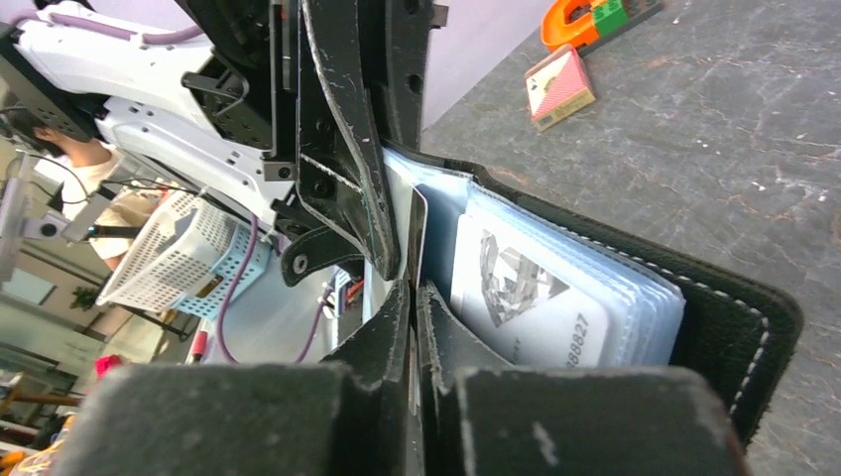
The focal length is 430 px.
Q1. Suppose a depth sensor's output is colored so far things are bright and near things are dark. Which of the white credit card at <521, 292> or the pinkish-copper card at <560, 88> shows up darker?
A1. The white credit card

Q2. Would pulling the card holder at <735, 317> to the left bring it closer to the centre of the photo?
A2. Yes

